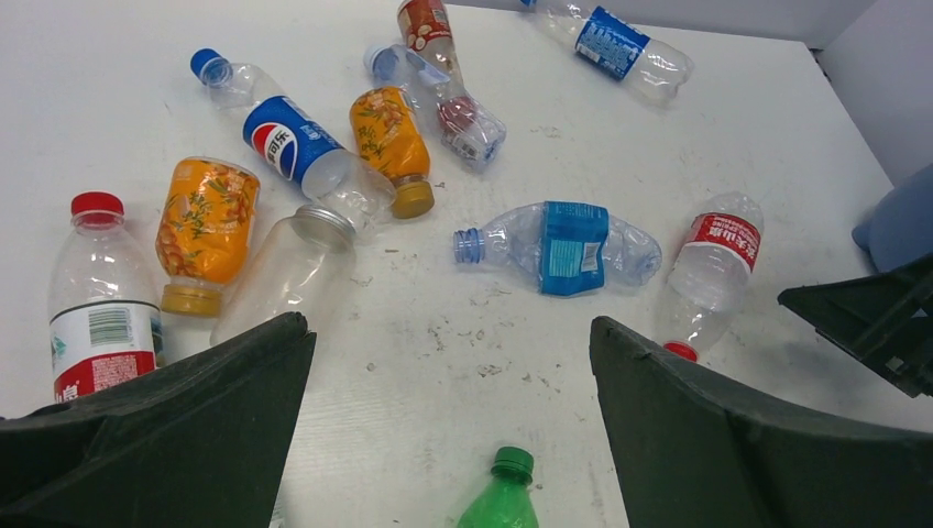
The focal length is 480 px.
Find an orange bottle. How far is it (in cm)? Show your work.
Pixel: (390, 142)
Edges: (371, 90), (415, 215)
Apparent size = √((415 − 371)² + (215 − 90)²) = 133 px
True size ≈ 12.2 cm
Depth = focal length × true size ÷ apparent size = 480 × 12.2 ÷ 133 = 44.0 cm
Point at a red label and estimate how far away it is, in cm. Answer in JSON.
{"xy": [721, 230], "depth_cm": 47.8}
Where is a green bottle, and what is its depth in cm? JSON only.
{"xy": [496, 506], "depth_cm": 32.9}
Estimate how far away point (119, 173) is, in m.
0.413
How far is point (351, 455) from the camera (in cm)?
36.1
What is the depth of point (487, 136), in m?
0.471
